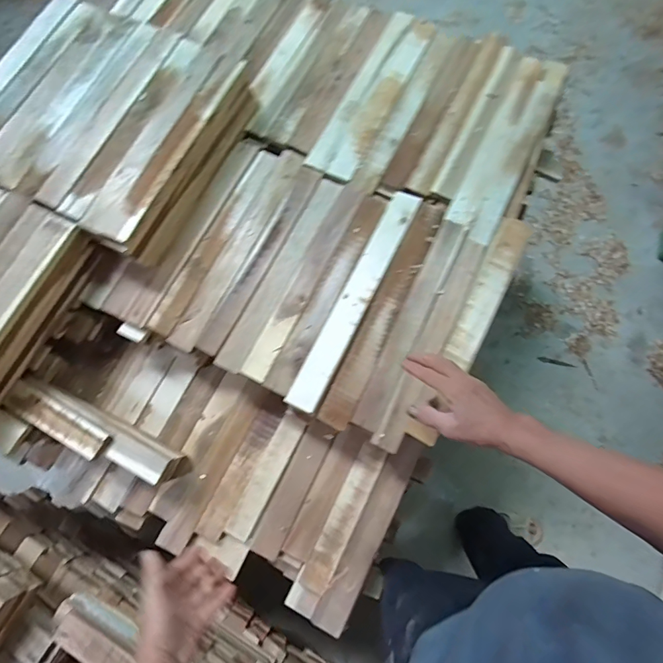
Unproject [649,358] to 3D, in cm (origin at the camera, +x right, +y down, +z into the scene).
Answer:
(114.0, 9.6, 149.5)

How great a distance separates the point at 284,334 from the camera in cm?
74.4

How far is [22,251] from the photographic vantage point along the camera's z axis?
709 mm

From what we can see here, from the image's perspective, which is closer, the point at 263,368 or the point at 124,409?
the point at 263,368

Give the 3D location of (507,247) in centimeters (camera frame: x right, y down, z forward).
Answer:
(33.9, -16.1, 80.0)

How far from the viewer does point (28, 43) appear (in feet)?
2.76

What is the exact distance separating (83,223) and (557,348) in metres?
1.46

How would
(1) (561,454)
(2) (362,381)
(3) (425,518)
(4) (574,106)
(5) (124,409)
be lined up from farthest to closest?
(4) (574,106) → (3) (425,518) → (5) (124,409) → (2) (362,381) → (1) (561,454)

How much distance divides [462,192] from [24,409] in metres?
0.89

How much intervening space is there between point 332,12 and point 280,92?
243 mm

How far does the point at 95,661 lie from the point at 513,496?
1175mm

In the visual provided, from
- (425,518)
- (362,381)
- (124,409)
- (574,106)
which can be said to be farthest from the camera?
(574,106)

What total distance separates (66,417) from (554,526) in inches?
54.87

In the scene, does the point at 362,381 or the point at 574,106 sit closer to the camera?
the point at 362,381

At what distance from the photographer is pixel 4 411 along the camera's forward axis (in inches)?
28.48

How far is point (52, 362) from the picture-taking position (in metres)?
0.77

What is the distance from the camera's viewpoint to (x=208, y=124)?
0.77 meters

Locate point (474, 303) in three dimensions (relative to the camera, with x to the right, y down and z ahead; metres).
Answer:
(0.261, -0.051, 0.762)

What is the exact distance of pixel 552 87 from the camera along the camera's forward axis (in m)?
0.91

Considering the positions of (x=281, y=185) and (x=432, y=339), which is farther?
(x=281, y=185)

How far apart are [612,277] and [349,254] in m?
1.27

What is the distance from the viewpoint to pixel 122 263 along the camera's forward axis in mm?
778

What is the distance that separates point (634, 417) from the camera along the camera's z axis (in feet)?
4.72
